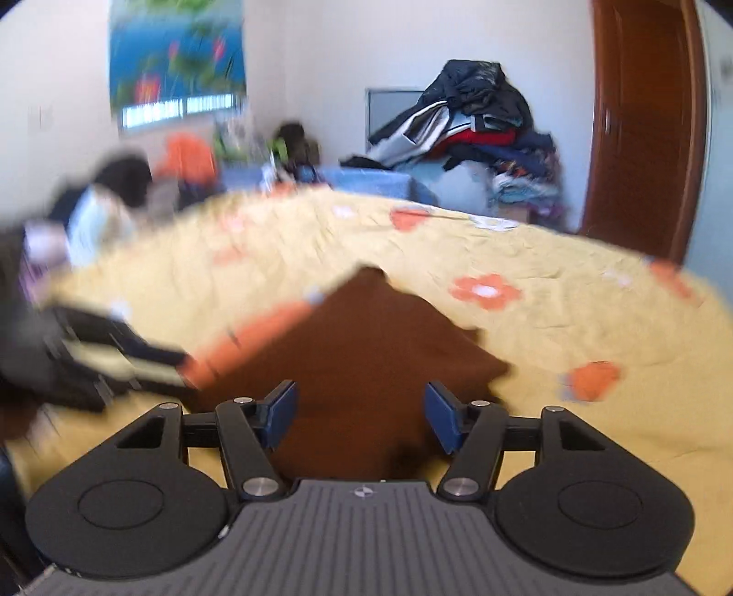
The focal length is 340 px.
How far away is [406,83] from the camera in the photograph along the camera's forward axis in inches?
87.29

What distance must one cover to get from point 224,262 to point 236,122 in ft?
7.602

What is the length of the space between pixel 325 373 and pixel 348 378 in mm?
20

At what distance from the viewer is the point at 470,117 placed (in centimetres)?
172.2

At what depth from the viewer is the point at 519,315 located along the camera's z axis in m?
0.402

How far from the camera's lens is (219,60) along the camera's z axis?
203.7 cm

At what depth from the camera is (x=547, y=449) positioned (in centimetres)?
6.5

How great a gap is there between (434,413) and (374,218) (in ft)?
2.173

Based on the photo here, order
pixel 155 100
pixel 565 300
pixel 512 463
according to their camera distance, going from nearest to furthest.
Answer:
pixel 512 463 → pixel 565 300 → pixel 155 100

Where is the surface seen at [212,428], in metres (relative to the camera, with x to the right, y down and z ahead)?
(-0.042, 0.034, 0.084)

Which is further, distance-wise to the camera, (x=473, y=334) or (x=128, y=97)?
(x=128, y=97)

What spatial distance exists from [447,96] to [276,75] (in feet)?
5.925

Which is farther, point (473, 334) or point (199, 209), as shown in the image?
point (199, 209)

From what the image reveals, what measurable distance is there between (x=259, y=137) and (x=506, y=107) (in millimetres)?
1902

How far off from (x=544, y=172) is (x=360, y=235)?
174.2cm

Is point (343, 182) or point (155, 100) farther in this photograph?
point (155, 100)

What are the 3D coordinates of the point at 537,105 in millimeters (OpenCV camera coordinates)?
(1212, -1400, 1822)

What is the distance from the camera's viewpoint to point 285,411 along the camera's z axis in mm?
112

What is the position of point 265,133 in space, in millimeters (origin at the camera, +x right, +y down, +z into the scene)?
(-895, -1596, 2739)

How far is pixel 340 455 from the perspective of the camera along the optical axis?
21.2cm

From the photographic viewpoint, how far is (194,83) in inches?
76.98

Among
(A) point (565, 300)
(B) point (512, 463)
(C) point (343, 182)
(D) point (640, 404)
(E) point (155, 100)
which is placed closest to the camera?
(B) point (512, 463)

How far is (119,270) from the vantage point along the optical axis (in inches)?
22.58
